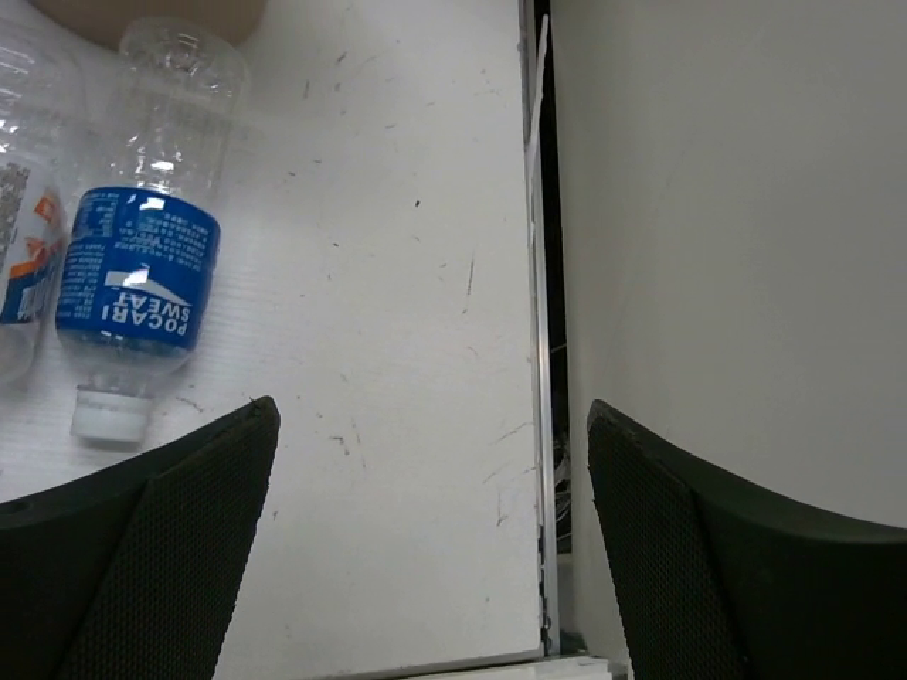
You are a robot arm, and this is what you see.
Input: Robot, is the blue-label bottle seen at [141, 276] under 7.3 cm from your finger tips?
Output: No.
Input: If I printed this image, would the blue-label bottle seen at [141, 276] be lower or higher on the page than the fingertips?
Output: Higher.
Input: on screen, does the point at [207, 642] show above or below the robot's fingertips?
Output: Below.
